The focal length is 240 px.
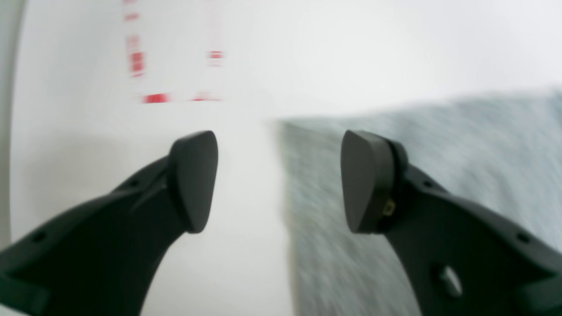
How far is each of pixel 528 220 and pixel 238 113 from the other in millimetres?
241

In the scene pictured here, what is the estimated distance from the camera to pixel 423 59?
19.2cm

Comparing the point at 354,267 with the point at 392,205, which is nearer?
the point at 392,205

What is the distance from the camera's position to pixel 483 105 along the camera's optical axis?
182mm

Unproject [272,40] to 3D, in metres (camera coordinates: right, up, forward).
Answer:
(-0.012, 0.108, 0.214)

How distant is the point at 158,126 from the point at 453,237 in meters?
0.238

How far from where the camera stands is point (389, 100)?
194 millimetres

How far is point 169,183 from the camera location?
78 mm

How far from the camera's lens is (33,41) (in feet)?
0.846

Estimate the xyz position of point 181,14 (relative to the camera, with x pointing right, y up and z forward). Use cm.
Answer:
(-10.2, 14.3, 23.1)

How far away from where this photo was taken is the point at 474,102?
0.183m

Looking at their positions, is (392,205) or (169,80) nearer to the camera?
(392,205)

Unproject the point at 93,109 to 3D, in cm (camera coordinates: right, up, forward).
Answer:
(-19.4, 5.2, 23.8)

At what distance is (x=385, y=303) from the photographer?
0.600 ft

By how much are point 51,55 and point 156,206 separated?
30.4cm

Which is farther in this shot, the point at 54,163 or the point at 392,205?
the point at 54,163

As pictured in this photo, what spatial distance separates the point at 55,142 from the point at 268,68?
0.756 feet

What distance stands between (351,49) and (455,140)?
0.363ft

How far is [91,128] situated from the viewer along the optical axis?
23.6 cm

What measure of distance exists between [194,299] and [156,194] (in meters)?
0.176

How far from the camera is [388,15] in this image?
7.82 inches
